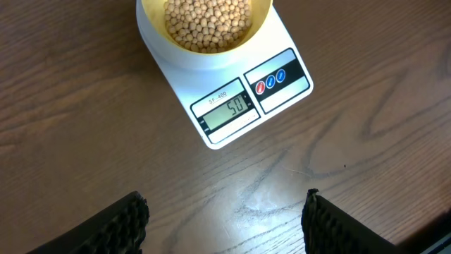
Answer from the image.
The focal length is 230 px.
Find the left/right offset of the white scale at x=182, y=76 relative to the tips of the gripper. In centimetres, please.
left by 5.1
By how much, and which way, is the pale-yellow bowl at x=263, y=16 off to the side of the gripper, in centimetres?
right by 3.4
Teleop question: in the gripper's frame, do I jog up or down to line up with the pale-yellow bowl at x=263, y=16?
up
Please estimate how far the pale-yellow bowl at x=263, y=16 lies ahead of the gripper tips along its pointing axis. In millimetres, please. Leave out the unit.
167
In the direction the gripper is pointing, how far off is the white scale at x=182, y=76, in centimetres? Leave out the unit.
18.7
